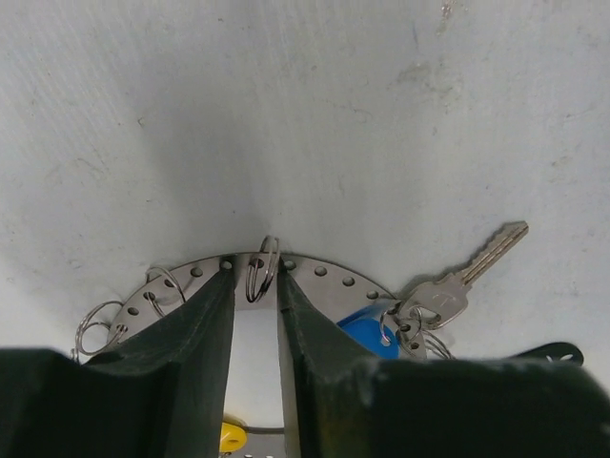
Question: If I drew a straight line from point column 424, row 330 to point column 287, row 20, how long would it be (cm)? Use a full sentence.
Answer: Point column 424, row 330 and point column 287, row 20 are 12.3cm apart.

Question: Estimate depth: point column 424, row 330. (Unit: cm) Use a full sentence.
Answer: The range from the camera to point column 424, row 330 is 16.7cm.

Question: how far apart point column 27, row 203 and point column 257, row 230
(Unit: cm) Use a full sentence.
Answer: A string stretched from point column 27, row 203 to point column 257, row 230 would measure 7.9cm.

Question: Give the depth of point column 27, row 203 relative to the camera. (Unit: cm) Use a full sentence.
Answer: From where the picture was taken, point column 27, row 203 is about 13.2cm away.

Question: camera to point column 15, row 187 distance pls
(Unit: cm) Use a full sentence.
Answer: The depth of point column 15, row 187 is 12.9cm.

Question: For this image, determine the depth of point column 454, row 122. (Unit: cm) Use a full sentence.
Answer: In camera coordinates, point column 454, row 122 has a depth of 12.3cm.

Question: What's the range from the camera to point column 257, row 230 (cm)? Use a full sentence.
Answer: The z-distance from the camera to point column 257, row 230 is 14.2cm.

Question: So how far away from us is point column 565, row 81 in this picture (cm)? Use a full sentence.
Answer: The z-distance from the camera to point column 565, row 81 is 11.8cm.

